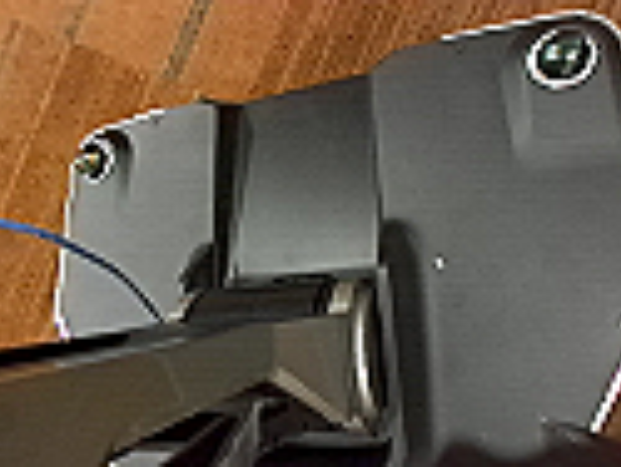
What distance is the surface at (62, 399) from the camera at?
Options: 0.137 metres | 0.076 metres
0.137 metres
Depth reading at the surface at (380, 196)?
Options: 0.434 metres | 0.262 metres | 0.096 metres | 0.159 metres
0.434 metres
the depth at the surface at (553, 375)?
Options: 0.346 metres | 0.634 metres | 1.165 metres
0.346 metres
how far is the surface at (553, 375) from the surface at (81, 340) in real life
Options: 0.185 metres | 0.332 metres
0.332 metres
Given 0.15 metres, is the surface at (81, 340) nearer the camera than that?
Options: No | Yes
No
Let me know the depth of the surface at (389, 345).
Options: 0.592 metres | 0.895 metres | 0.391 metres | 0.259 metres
0.391 metres
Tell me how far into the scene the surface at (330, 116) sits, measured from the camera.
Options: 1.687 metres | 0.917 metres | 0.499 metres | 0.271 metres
0.499 metres
